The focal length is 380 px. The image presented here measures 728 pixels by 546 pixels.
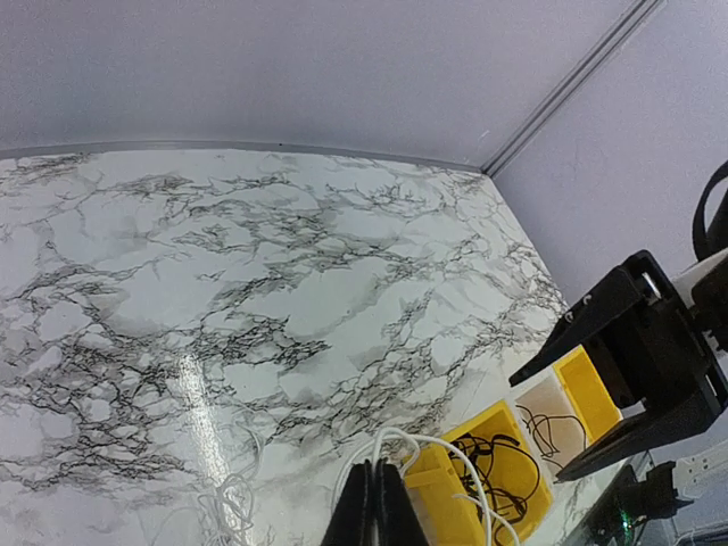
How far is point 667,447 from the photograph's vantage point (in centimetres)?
59.9

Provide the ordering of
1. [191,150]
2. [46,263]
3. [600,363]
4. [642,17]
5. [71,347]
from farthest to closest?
[642,17], [191,150], [46,263], [71,347], [600,363]

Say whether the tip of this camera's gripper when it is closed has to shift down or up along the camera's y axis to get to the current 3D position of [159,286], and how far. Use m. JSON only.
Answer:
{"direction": "up", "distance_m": 0.047}

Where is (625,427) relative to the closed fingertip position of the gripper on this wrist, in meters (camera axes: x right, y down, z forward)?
(0.139, 0.028, 0.077)

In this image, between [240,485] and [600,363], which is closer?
[600,363]

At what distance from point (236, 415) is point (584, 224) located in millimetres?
758

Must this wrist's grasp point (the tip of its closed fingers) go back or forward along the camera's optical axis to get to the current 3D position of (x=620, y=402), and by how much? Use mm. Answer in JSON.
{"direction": "forward", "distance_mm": 93}

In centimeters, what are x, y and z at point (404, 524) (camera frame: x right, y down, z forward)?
(0.6, 4.7, 6.3)

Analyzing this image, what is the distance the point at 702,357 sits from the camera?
138 millimetres

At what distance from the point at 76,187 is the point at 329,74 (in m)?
0.381

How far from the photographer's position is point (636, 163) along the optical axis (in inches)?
24.62

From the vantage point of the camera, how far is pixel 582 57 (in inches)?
25.26

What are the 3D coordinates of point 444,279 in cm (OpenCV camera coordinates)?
(11.2, -0.2, 58.4)

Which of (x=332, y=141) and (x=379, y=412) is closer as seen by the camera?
(x=379, y=412)

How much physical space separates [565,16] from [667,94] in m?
0.256

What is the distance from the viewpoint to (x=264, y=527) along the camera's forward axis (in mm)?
291

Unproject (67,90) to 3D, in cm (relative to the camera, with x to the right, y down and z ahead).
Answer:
(-37.9, -23.7, 33.5)

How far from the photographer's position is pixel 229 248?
1.417 feet

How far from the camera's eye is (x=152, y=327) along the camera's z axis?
13.42 inches

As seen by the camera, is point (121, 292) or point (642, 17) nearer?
point (121, 292)

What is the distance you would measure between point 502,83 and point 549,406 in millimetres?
583

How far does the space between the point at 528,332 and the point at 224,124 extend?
0.593 meters

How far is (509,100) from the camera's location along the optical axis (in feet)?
2.312

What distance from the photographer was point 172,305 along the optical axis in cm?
36.3

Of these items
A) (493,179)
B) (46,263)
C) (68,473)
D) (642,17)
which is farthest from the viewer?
(493,179)

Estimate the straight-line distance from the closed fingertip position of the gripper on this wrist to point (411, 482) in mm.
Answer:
319

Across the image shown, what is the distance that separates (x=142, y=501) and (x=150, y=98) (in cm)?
46.9
